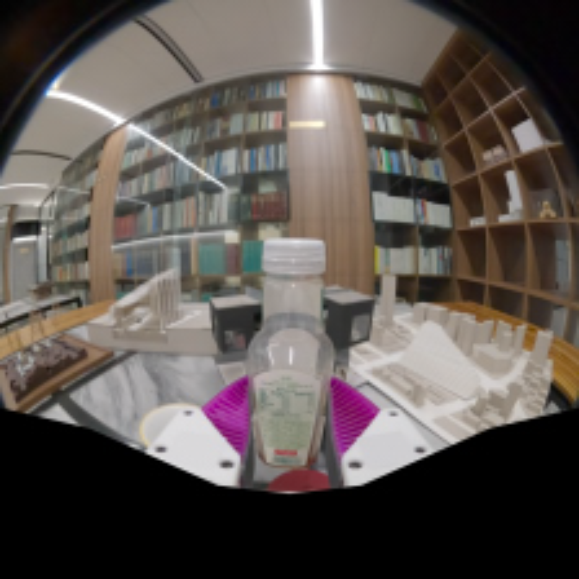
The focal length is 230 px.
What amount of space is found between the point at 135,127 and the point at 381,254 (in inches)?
139.74

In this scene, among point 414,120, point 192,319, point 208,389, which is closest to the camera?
point 208,389

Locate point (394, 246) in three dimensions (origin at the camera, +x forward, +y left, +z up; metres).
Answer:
(2.331, -1.175, 0.473)

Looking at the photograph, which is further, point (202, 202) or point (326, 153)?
point (202, 202)

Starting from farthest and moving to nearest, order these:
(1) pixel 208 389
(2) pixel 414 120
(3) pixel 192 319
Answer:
(2) pixel 414 120, (3) pixel 192 319, (1) pixel 208 389

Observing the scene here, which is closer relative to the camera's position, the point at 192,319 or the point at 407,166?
the point at 192,319

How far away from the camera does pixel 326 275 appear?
6.605 feet

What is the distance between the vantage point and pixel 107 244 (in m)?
2.192

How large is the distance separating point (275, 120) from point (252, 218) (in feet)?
3.594

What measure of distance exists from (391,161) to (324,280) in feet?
4.509

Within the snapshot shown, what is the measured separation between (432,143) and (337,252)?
5.635 feet

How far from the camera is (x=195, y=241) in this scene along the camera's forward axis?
2.087 m

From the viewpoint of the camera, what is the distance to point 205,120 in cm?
186.1

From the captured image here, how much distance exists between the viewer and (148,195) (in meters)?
2.063

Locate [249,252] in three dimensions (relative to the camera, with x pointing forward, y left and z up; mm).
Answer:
(2030, 369, 336)

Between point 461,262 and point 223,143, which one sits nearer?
point 461,262

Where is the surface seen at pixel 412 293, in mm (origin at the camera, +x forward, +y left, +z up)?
(2061, -1243, -46)

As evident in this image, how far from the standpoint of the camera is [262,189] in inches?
78.32

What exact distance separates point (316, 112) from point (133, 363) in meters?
2.481

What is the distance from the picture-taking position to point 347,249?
1.967m

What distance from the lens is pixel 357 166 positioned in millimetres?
1830

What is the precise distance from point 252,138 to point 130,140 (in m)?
1.866

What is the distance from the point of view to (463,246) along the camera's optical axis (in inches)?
70.52
